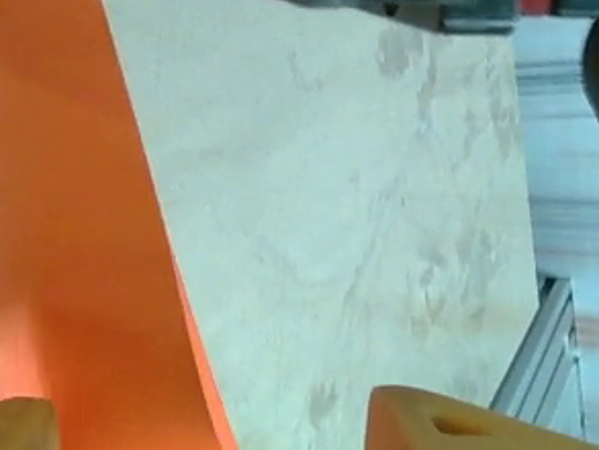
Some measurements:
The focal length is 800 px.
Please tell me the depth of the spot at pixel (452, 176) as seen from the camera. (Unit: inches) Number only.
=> 18.0
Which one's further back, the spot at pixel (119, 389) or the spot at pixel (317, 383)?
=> spot at pixel (317, 383)
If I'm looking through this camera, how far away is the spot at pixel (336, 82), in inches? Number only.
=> 13.0
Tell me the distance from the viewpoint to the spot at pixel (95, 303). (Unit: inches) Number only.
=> 4.3
